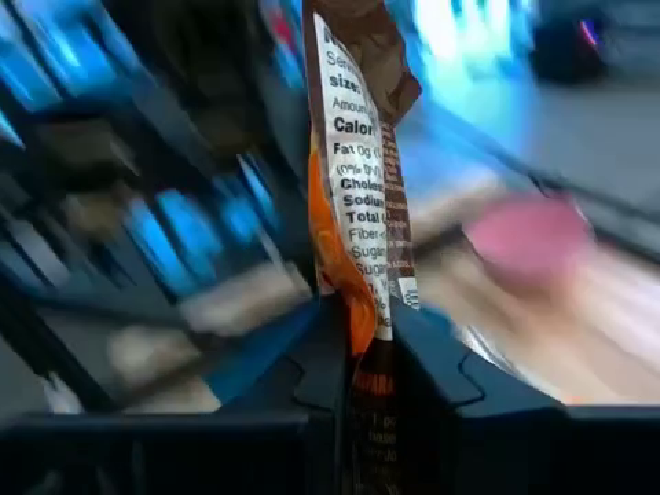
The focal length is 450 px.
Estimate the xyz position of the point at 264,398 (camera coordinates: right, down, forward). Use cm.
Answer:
(-0.9, 2.1, 6.2)

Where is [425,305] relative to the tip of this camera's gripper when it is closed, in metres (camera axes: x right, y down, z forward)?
(0.122, 0.063, 0.511)

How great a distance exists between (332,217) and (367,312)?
0.79 inches

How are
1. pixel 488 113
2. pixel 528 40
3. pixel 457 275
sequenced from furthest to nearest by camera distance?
pixel 528 40, pixel 488 113, pixel 457 275

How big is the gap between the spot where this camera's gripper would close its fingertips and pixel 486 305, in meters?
0.521

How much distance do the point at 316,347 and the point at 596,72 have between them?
3.850 m

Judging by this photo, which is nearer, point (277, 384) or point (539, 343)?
point (277, 384)

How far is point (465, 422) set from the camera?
0.061m

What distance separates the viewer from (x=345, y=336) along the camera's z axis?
8.5 centimetres

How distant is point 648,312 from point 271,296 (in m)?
0.488

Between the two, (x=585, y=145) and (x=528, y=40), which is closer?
(x=585, y=145)

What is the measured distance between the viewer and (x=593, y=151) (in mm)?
2316

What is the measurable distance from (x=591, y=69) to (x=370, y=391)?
3867mm

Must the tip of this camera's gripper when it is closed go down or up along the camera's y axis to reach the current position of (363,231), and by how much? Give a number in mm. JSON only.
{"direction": "up", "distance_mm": 21}

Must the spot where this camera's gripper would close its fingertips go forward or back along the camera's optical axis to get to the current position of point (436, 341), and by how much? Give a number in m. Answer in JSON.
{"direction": "back", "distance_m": 0.027}

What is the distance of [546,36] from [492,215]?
133.15 inches

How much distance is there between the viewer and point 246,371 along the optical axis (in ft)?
1.913

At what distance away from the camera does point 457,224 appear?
727 millimetres

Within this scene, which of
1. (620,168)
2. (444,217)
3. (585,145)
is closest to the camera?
(444,217)

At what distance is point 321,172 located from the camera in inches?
3.66

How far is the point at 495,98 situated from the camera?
327.4 cm

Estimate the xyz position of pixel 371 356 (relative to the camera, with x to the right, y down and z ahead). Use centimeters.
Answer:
(0.8, 2.0, 8.3)

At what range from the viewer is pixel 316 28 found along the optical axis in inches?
3.71

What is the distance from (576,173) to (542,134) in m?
0.543

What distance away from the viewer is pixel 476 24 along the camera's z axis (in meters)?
3.572

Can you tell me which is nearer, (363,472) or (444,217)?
(363,472)

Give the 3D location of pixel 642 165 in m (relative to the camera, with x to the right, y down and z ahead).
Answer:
(1.468, -0.383, 2.088)
